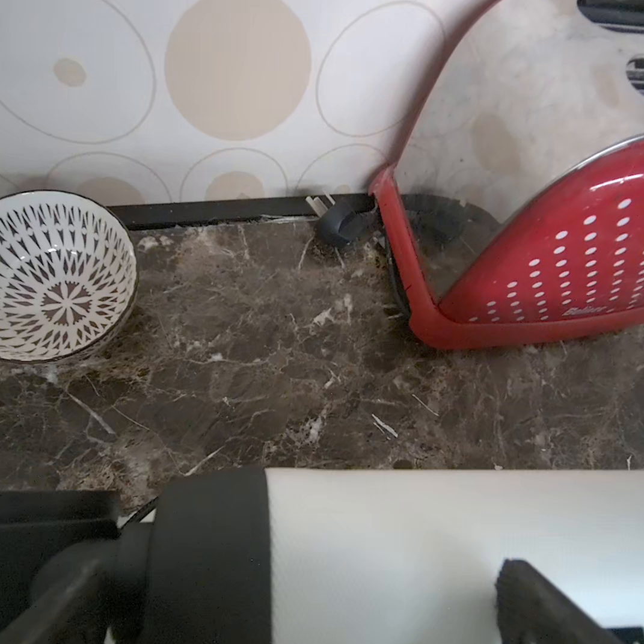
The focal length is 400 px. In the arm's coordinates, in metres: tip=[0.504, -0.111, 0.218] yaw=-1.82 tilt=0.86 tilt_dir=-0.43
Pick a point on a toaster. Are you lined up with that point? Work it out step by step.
Toaster: at (618, 145)
Where the gripper would land, going straight down: (244, 541)
Error right in the image ≈ 0.172 m
Error up in the image ≈ 0.182 m
Image right, in the arm's axes = (cos(yaw), sin(yaw)) = (cos(-1.82), sin(-1.82)) = (-0.247, -0.969)
Image up, in the arm's axes = (-sin(yaw), cos(yaw)) = (0.969, -0.247)
Move = error right × image right + error up × image up = 0.172 × (-0.247, -0.969) + 0.182 × (0.969, -0.247) = (0.134, -0.212) m
New position = tip + move = (0.504, -0.111) + (0.134, -0.212) = (0.638, -0.323) m
Length of the move = √(0.134² + (-0.212)²) = 0.251 m
Lined up (within 0.02 m)? 0.251 ≥ 0.02, so no
